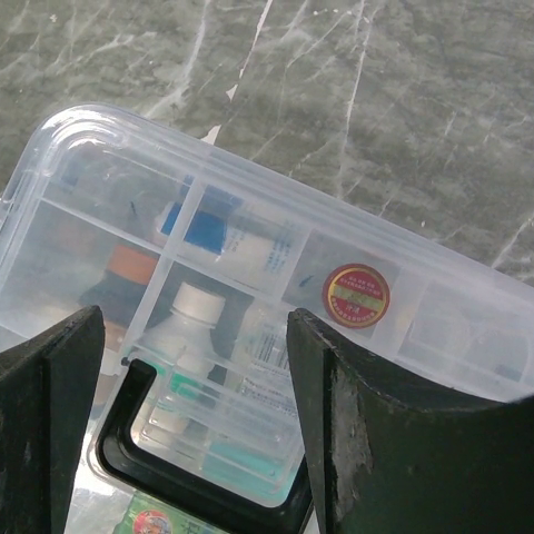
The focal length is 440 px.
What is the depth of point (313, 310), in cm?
15.8
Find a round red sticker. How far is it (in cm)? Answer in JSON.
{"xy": [355, 292], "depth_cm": 15.7}
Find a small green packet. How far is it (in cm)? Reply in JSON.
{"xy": [148, 516], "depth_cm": 16.1}
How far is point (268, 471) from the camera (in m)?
0.15
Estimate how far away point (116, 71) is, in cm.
29.2
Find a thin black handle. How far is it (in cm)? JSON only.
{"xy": [219, 506], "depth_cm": 15.1}
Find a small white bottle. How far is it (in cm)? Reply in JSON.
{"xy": [179, 339], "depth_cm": 15.7}
